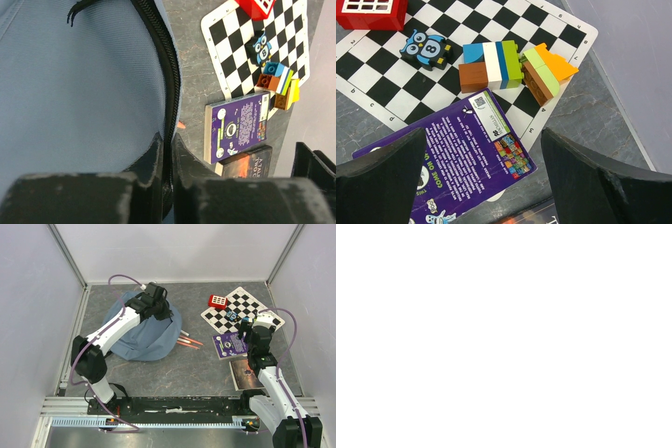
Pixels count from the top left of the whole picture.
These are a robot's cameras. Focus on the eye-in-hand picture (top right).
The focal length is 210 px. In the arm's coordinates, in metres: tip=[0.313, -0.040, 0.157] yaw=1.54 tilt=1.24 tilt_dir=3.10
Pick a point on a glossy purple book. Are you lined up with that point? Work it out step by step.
Glossy purple book: at (474, 156)
Where the gripper would land, going straight down: (480, 155)
Error right in the image ≈ -0.006 m
Error up in the image ≈ 0.000 m
Image right, in the arm's axes = (cos(yaw), sin(yaw)) = (cos(1.54), sin(1.54)) = (0.031, 1.000)
Image up, in the arm's axes = (-sin(yaw), cos(yaw)) = (-1.000, 0.031)
Move = error right * image right + error up * image up = -0.006 * (0.031, 1.000) + 0.000 * (-1.000, 0.031) = (0.000, -0.006) m
New position = tip + move = (0.313, -0.040) + (0.000, -0.006) = (0.313, -0.046) m
Distance to move = sqrt(0.000^2 + (-0.006)^2) = 0.006 m
Lined up (within 0.02 m)? 0.006 < 0.02, so yes
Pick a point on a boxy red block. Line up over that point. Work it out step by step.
Boxy red block: at (370, 9)
Where the gripper would land, going straight down: (480, 155)
Error right in the image ≈ -0.170 m
Error up in the image ≈ 0.214 m
Image right, in the arm's axes = (cos(yaw), sin(yaw)) = (cos(1.54), sin(1.54)) = (0.031, 1.000)
Image up, in the arm's axes = (-sin(yaw), cos(yaw)) = (-1.000, 0.031)
Move = error right * image right + error up * image up = -0.170 * (0.031, 1.000) + 0.214 * (-1.000, 0.031) = (-0.219, -0.163) m
New position = tip + move = (0.313, -0.040) + (-0.219, -0.163) = (0.094, -0.203) m
Distance to move = sqrt((-0.219)^2 + (-0.163)^2) = 0.273 m
Lined up before moving (within 0.02 m)? 0.273 >= 0.02, so no
